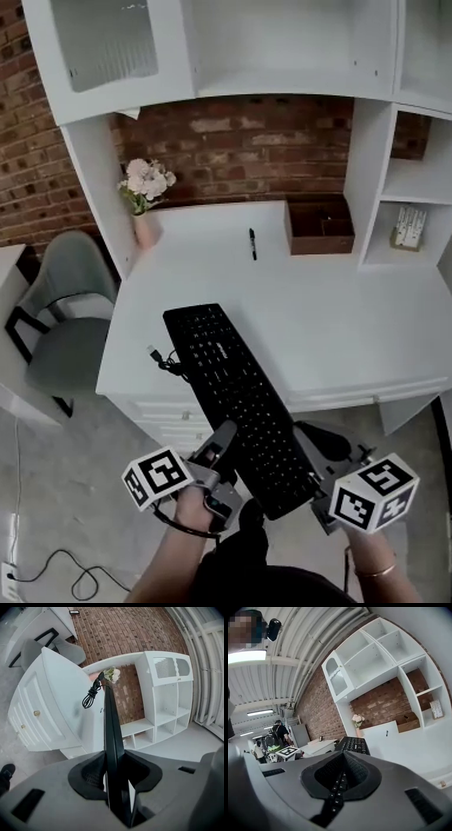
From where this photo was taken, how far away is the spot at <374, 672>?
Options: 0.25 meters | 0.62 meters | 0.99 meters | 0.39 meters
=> 0.62 meters
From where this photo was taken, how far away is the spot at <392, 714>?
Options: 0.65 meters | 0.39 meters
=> 0.65 meters
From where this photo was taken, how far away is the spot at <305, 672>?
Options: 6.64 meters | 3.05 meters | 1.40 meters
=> 1.40 meters
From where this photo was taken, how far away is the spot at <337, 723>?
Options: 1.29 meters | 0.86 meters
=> 1.29 meters
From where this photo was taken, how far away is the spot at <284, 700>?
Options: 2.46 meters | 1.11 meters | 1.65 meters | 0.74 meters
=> 2.46 meters
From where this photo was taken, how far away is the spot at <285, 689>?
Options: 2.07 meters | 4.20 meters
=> 2.07 meters
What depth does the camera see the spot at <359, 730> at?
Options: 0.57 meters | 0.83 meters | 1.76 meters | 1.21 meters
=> 0.83 meters
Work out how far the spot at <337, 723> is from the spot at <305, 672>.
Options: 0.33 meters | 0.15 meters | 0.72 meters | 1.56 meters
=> 1.56 meters
